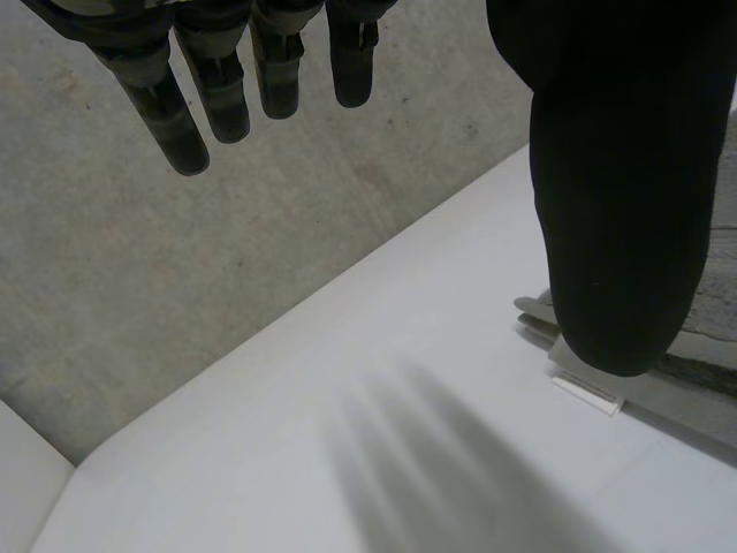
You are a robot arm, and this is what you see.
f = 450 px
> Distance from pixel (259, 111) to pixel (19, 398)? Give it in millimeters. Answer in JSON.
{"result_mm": 518}
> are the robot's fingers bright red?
no, they're black
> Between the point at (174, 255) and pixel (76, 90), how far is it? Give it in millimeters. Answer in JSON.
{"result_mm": 237}
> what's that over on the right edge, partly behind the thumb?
it's a folded piece of grey fabric with a small white tag.
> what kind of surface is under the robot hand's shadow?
a smooth white surface
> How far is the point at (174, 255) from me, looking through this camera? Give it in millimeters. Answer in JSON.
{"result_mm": 638}
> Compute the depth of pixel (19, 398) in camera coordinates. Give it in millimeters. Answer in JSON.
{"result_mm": 616}
